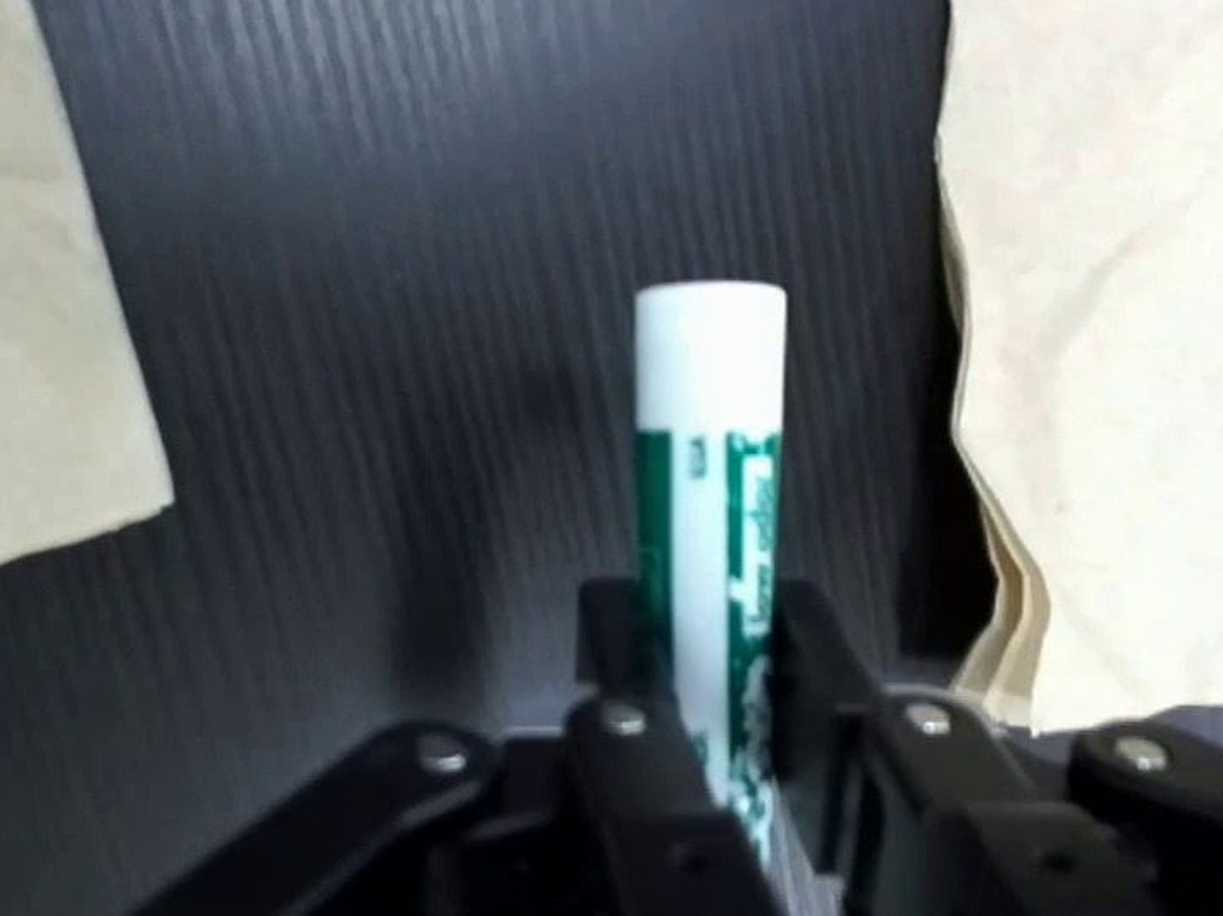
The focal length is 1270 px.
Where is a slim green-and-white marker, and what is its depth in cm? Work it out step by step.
Position in the image: (711, 359)
Opposite edges: (638, 574), (775, 574)
Apparent size = 775 - 638 = 137 px
True size ~ 1.7 cm
Depth = focal length * true size / apparent size = 1270 * 1.7 / 137 = 15.8 cm
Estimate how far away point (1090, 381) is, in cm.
22.8
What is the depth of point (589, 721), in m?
0.13
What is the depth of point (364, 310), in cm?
20.2
